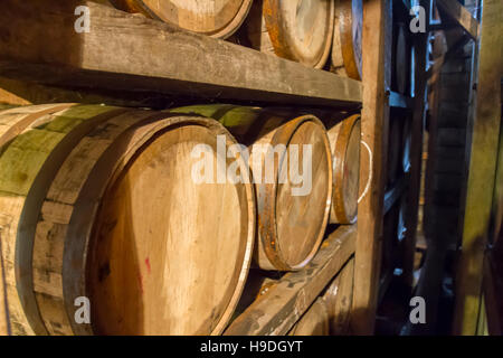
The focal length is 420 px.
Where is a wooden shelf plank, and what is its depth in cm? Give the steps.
Pixel: (296, 290)
Edge pixels: (226, 335), (356, 235)
Apparent size = sqrt((356 - 226)^2 + (335 - 235)^2) = 164 px
Real size ≈ 59.2 cm
Depth = focal length * real size / apparent size = 420 * 59.2 / 164 = 151.6 cm
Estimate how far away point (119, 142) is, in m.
0.896
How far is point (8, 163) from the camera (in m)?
0.920
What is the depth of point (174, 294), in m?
1.059
